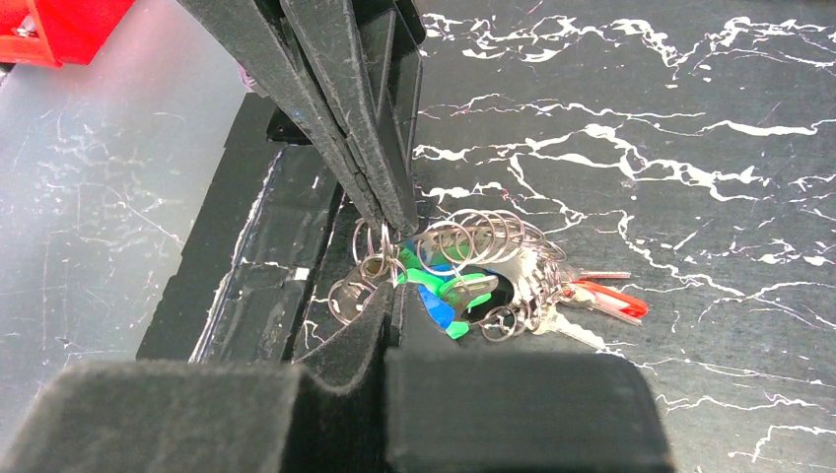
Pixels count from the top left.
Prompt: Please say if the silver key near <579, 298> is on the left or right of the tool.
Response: Right

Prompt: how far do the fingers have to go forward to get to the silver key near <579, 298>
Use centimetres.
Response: 5.6 cm

